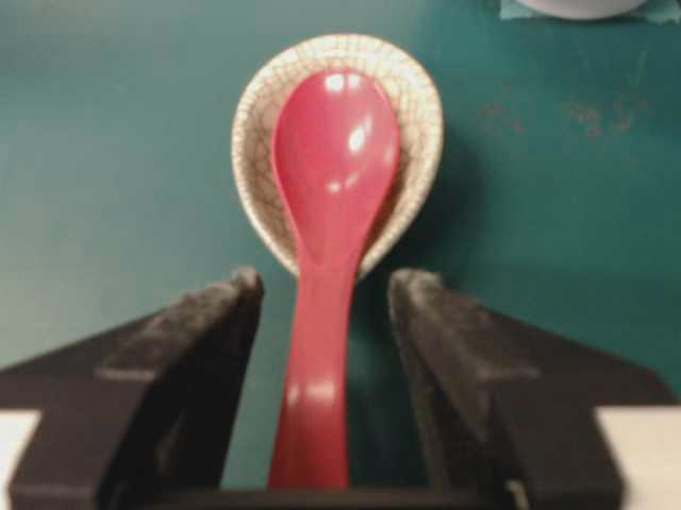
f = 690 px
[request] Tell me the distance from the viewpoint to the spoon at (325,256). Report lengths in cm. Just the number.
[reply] 17.9
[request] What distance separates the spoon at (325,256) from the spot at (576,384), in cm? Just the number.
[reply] 9.6
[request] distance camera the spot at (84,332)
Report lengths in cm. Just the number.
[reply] 20.6
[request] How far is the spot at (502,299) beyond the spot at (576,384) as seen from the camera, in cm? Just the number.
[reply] 10.9
